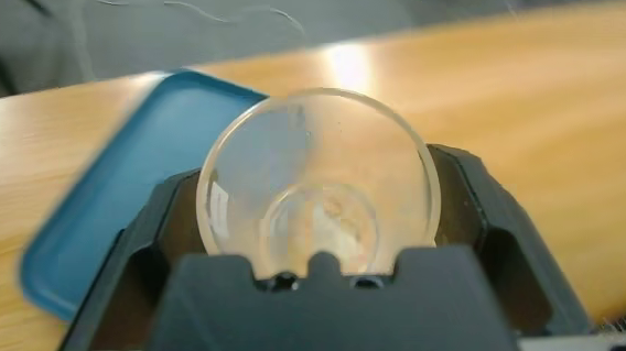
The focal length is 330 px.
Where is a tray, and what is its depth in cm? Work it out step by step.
Position in the image: (129, 177)
Edges: (29, 298), (219, 81)
Span in pixels = √((219 − 29)² + (298 − 81)²) = 288 px
True span ≈ 24.0 cm
Depth = focal length × true span / span in pixels = 330 × 24.0 / 288 = 27.5 cm
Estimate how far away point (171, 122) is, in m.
0.315
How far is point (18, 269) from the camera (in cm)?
23.9
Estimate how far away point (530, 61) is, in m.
0.378
